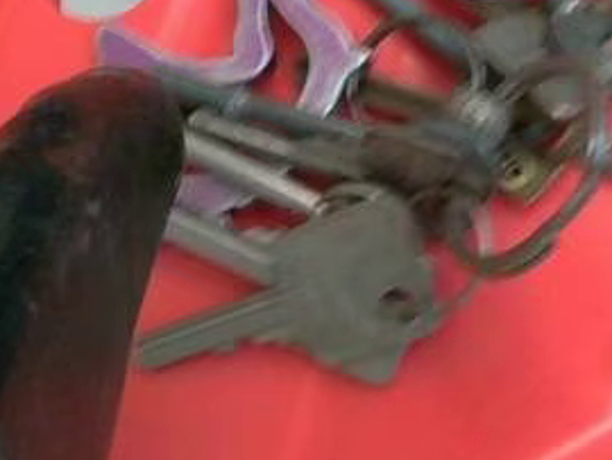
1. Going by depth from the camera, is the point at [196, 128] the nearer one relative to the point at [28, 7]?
Yes.
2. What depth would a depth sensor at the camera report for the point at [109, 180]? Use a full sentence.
In this image, the depth of the point at [109, 180] is roughly 0.077 m.
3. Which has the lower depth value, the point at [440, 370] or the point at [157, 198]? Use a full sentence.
In this photo, of the point at [440, 370] and the point at [157, 198], the one closer to the camera is the point at [157, 198].
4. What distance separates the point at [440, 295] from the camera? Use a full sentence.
The point at [440, 295] sits 0.148 m from the camera.
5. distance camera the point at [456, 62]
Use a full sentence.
The camera is separated from the point at [456, 62] by 0.154 m.
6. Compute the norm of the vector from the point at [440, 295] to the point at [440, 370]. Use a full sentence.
The point at [440, 370] lies at a distance from the point at [440, 295] of about 0.012 m.
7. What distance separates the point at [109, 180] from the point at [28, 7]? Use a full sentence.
The direct distance between the point at [109, 180] and the point at [28, 7] works out to 0.122 m.
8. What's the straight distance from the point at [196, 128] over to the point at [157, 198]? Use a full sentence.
Going straight from the point at [196, 128] to the point at [157, 198] covers 0.068 m.
